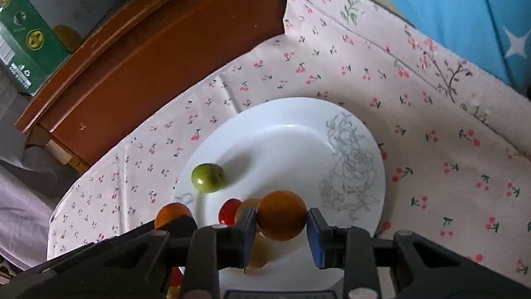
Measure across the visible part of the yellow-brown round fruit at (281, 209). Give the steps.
Real size ≈ 2.6 cm
Edges: (281, 190), (281, 241)
Apparent size = 241 − 190 = 51 px
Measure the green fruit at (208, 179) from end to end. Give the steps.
Real size ≈ 2.8 cm
Edges: (208, 163), (208, 192)
Apparent size = 192 − 163 = 29 px
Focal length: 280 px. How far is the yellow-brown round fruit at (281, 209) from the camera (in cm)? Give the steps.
Distance = focal length × real size / apparent size = 280 × 2.6 / 51 = 14.3 cm
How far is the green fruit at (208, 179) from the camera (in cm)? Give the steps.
Distance = focal length × real size / apparent size = 280 × 2.8 / 29 = 27.0 cm
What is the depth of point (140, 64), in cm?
34.6
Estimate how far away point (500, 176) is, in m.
0.158
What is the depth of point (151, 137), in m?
0.379
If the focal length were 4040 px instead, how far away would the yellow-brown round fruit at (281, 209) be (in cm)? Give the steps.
Distance = focal length × real size / apparent size = 4040 × 2.6 / 51 = 206.0 cm
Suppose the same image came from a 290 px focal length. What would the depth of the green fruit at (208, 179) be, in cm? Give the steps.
Distance = focal length × real size / apparent size = 290 × 2.8 / 29 = 28.0 cm
